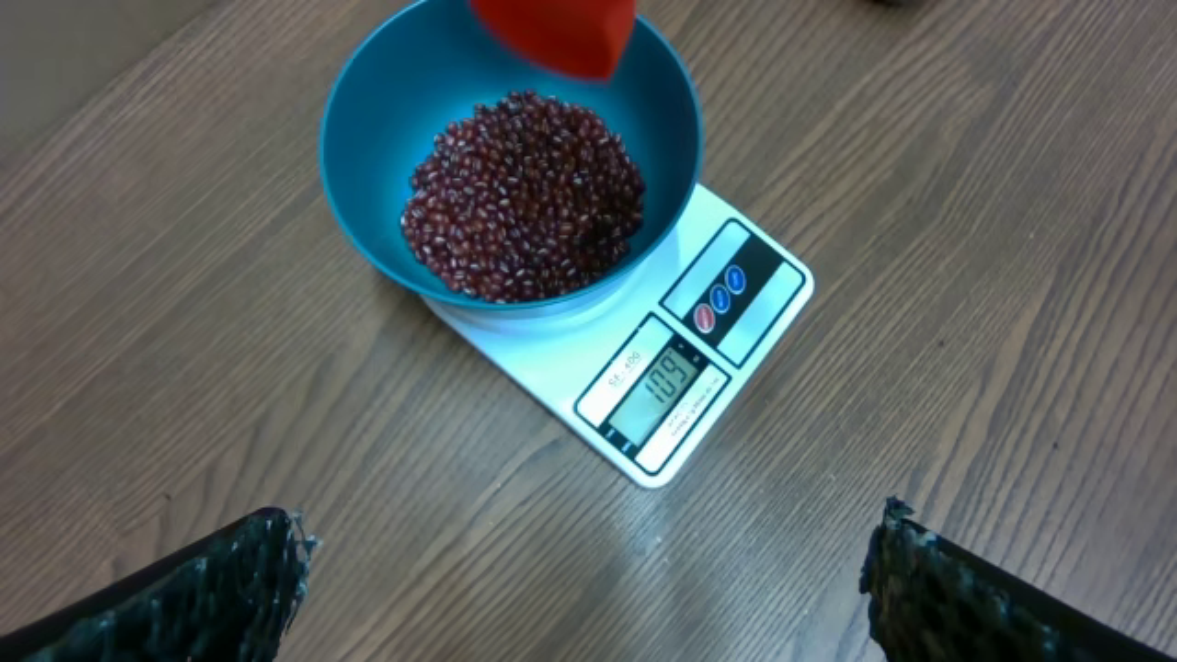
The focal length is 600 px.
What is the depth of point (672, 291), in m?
0.322
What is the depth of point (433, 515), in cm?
31.0
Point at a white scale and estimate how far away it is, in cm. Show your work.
Position in the image: (635, 357)
Edge pixels: (540, 400), (712, 194)
Size in pixels = √((712 − 540)² + (400 − 194)²) = 268 px
True size ≈ 15.0 cm
Depth = focal length × true size ÷ size in pixels = 600 × 15.0 ÷ 268 = 33.6 cm
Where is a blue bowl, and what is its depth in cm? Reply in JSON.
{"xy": [431, 67], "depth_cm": 30.2}
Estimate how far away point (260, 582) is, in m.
0.085
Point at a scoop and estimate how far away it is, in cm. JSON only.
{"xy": [565, 34], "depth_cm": 21.7}
